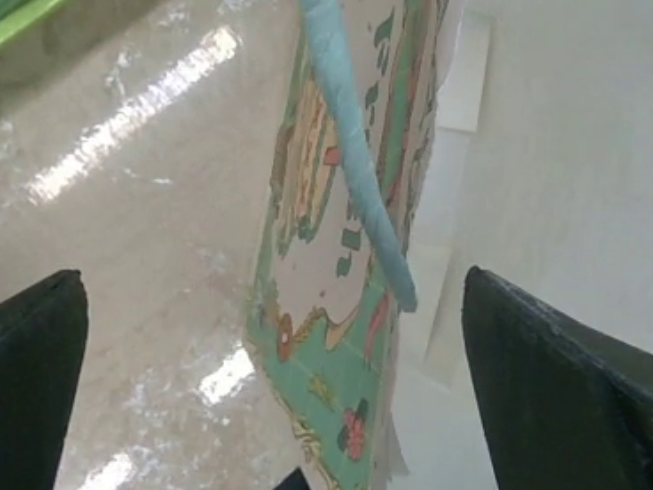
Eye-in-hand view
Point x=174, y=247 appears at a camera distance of 386 millimeters.
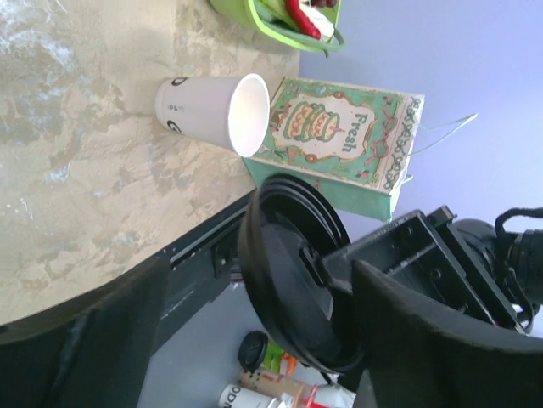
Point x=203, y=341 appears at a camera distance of 604 millimeters.
